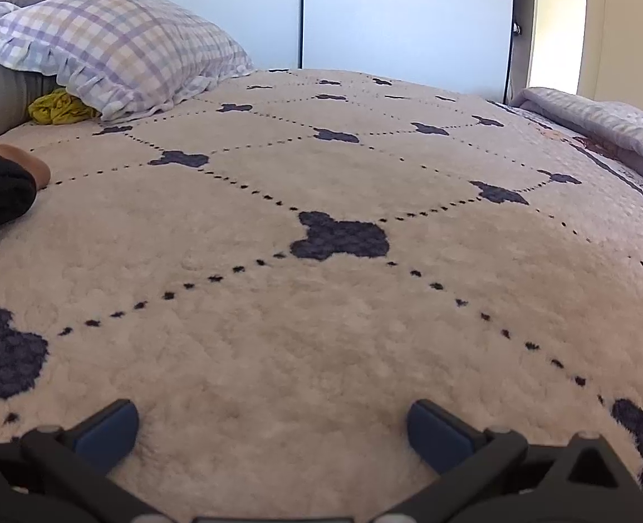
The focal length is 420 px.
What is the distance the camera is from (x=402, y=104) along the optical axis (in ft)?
2.63

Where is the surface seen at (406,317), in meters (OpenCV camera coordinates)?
(0.040, 0.026, 0.191)

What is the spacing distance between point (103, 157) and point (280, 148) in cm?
19.4

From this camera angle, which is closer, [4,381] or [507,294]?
[4,381]

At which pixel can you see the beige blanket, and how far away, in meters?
(278, 315), 0.186 meters

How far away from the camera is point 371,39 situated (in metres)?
1.51

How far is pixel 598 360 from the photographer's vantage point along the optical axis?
176 millimetres

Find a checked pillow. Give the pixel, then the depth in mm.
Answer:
(110, 53), 565 mm

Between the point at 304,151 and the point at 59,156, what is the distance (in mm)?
287

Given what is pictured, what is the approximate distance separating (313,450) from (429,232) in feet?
0.62

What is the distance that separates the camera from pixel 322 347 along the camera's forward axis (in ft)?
0.56

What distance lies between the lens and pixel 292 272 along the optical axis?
21.9cm

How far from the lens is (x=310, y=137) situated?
49.2 centimetres

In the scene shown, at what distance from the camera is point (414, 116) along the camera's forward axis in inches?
27.93

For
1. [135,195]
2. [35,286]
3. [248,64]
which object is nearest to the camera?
[35,286]

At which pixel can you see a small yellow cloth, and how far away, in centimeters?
[57,107], 58.7 centimeters

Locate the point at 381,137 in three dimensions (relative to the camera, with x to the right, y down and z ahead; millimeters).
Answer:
(81, -165, 535)

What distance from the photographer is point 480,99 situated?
3.693 ft

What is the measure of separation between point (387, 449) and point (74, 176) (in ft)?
1.21

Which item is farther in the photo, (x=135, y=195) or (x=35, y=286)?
(x=135, y=195)
